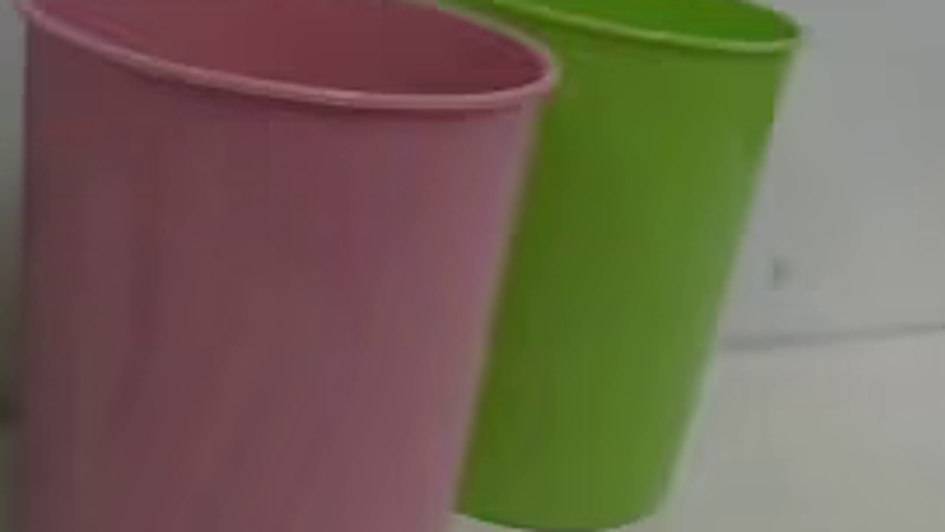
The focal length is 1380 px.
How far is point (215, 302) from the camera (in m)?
0.377
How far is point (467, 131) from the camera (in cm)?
37.7
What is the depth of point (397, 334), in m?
0.399
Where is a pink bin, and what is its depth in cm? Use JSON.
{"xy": [257, 337], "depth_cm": 38.2}
